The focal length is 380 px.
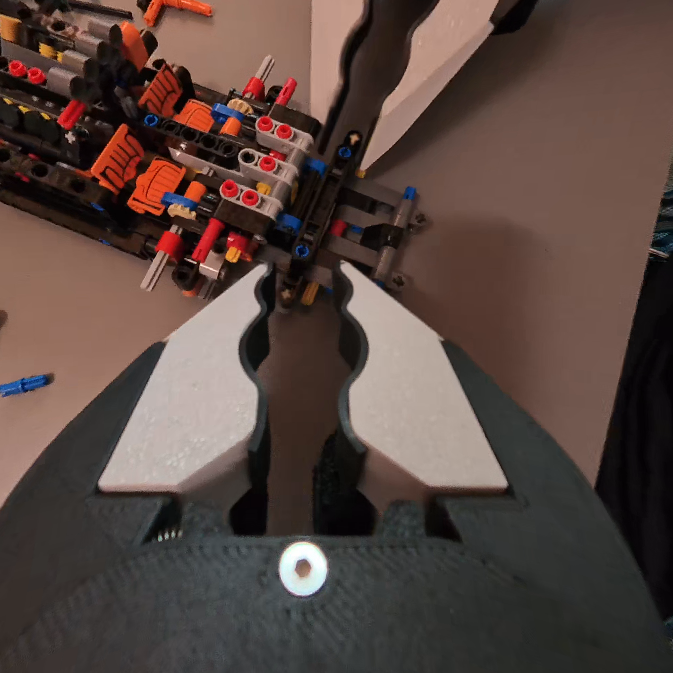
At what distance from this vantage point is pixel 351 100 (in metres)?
0.186

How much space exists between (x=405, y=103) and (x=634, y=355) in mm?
235

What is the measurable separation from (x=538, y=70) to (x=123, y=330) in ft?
0.819

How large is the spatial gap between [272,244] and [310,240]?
23 mm

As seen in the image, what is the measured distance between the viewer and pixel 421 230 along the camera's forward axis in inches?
7.07

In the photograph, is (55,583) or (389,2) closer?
(55,583)

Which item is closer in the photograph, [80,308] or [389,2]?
[80,308]

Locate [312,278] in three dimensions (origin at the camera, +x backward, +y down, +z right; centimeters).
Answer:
(-15.6, -2.5, -1.1)

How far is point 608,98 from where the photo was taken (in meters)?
0.208

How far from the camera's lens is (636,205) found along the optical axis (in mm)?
198

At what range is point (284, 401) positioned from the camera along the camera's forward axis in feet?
0.520

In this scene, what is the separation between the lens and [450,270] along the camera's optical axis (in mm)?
179

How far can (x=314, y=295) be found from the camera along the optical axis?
158 millimetres

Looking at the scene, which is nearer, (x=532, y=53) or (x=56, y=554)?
(x=56, y=554)

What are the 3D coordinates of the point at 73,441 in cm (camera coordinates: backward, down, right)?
(-6.8, 1.9, -4.9)

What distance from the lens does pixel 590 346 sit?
0.597 feet

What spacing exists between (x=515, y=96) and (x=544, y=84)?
19 millimetres

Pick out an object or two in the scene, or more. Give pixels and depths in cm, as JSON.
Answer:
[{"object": "black beam", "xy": [323, 205], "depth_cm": 14.8}, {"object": "blue pin", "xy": [24, 384], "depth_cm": 13.9}]
